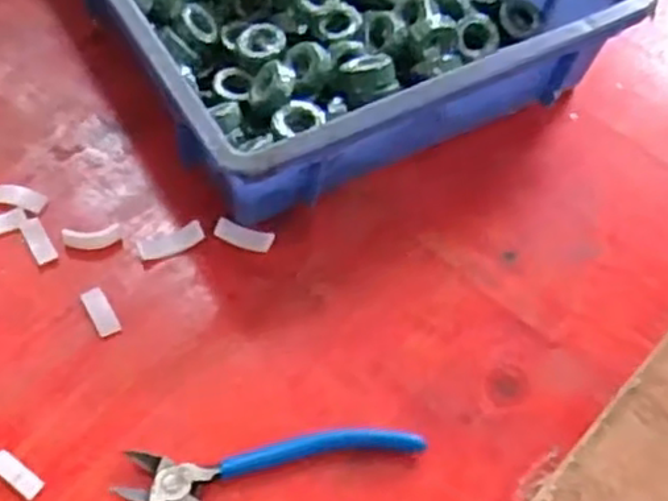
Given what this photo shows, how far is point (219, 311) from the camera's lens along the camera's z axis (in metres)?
0.469

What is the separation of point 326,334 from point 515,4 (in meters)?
0.284

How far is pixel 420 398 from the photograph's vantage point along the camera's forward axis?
0.451 meters

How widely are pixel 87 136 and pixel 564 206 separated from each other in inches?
11.54

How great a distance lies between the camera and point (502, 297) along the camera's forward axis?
1.610ft

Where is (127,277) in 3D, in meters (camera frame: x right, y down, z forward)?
(-0.119, 0.015, 0.479)

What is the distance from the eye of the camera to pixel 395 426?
444 mm

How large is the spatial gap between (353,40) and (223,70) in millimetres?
84

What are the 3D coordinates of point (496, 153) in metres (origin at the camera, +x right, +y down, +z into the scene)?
(0.099, -0.059, 0.546)

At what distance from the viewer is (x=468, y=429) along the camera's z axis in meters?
0.446

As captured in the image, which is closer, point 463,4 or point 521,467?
point 521,467

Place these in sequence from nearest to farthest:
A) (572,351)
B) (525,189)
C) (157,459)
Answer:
(157,459), (572,351), (525,189)

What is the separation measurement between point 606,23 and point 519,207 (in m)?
0.114

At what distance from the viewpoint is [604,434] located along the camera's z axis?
0.445 meters

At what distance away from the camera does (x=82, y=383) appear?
0.440 metres

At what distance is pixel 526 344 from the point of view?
18.66 inches

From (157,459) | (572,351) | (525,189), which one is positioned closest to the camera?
(157,459)

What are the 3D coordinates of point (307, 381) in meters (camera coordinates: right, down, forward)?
(-0.014, 0.068, 0.444)

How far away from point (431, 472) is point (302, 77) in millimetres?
240

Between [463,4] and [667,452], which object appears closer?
[667,452]

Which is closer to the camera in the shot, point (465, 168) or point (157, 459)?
point (157, 459)

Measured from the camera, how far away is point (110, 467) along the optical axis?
41.5 centimetres

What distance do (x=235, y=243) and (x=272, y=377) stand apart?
92mm
